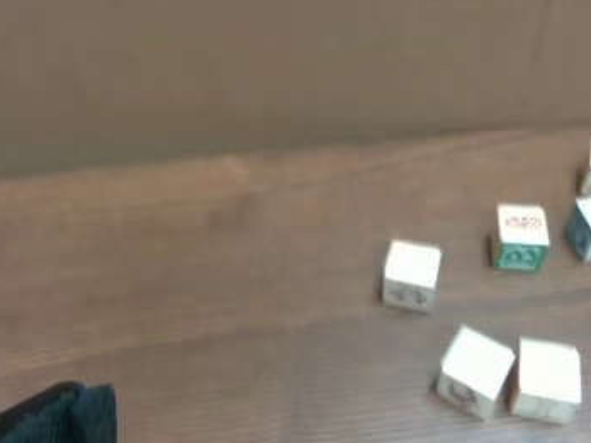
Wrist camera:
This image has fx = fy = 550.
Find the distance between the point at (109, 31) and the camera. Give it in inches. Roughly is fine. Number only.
15
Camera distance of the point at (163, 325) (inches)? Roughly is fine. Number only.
14
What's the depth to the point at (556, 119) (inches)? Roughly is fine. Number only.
17
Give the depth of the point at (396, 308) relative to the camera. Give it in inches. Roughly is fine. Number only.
14
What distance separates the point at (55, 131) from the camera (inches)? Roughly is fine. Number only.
18
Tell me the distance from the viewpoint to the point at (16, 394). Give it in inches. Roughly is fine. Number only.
13
